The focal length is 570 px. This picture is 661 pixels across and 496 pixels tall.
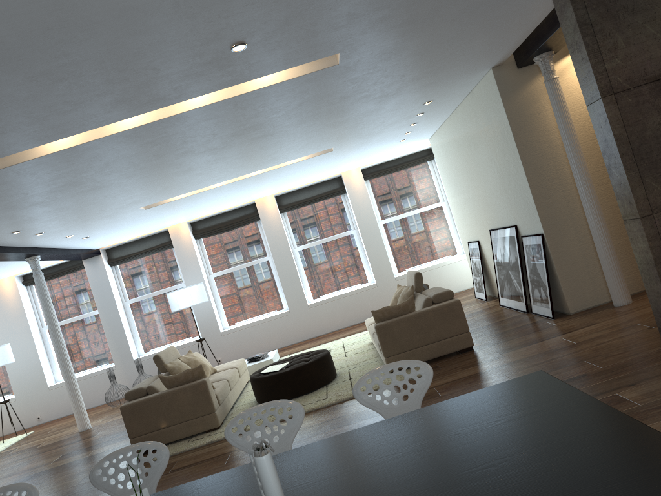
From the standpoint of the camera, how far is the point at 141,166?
241 inches

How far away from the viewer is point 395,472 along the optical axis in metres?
1.88

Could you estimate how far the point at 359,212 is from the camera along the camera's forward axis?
1160 centimetres

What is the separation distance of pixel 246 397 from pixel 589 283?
4.51 meters

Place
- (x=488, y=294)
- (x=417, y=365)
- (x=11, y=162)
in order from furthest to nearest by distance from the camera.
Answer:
1. (x=488, y=294)
2. (x=11, y=162)
3. (x=417, y=365)

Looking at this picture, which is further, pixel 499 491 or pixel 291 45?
pixel 291 45

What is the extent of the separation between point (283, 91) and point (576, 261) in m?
3.91

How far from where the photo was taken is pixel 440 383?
5.47 meters

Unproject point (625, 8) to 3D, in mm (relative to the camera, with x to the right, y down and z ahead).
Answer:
(2366, -1916, 4586)

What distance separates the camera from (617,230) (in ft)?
21.7

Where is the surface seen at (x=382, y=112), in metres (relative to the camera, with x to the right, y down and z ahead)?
(0.65, -1.70, 7.19)

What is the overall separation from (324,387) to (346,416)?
145 centimetres

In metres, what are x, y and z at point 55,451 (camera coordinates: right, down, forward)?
(-3.91, 2.89, 8.16)

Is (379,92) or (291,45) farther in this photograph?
(379,92)

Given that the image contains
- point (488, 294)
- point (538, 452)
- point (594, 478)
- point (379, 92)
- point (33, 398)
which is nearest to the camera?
point (594, 478)

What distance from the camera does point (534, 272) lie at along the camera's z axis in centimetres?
704

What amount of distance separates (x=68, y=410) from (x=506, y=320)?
8871mm

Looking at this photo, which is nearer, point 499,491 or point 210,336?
point 499,491

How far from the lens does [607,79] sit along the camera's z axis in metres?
4.58

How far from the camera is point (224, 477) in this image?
237 centimetres

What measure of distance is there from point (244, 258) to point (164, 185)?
463cm

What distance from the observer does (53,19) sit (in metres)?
2.82

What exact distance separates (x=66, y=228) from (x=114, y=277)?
3.76 metres
